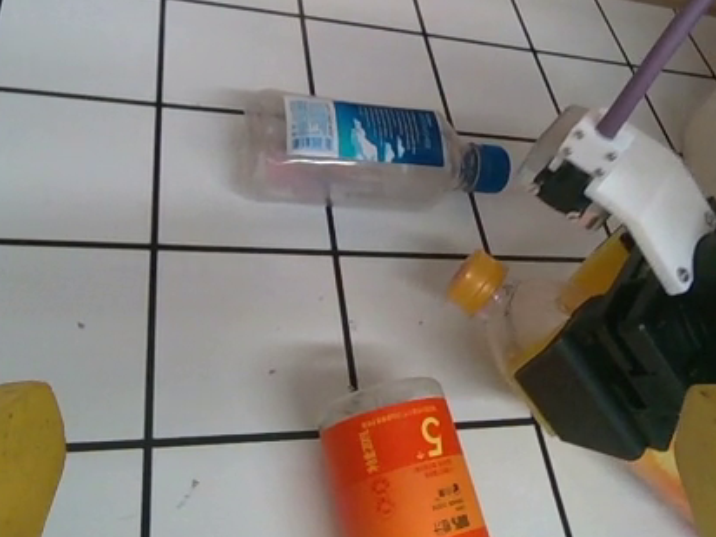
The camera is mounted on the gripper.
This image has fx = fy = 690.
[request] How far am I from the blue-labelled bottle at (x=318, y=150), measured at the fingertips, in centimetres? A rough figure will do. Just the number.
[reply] 28
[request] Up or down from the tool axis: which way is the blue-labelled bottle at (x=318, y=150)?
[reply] down
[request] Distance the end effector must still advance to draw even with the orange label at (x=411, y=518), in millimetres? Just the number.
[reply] 105
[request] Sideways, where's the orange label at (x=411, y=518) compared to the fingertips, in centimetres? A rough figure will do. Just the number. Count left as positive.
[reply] -2
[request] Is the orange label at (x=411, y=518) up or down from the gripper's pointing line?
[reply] down
